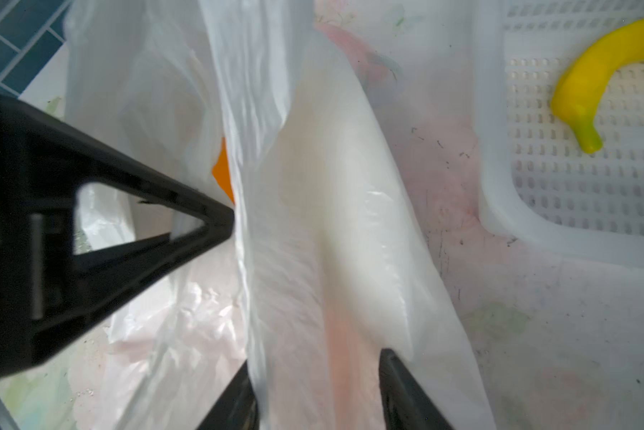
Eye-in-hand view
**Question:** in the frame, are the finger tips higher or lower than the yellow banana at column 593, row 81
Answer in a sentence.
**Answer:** The finger tips are lower in the frame.

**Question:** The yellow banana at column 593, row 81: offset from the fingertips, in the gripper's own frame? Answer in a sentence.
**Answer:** In the gripper frame, the offset from the fingertips to the yellow banana at column 593, row 81 is 23.9 cm to the right, 9.6 cm up and 17.6 cm forward.

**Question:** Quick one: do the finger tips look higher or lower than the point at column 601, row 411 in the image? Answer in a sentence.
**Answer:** In the image, the finger tips appear higher than the point at column 601, row 411.

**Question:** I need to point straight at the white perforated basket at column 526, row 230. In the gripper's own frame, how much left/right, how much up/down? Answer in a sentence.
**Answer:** The alignment correction needed for the white perforated basket at column 526, row 230 in the gripper's frame is 10.6 cm to the right and 3.0 cm up.

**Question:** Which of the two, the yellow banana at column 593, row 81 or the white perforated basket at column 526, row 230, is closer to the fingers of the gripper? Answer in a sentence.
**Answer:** Given the yellow banana at column 593, row 81 and the white perforated basket at column 526, row 230, the closer one to the gripper is the white perforated basket.

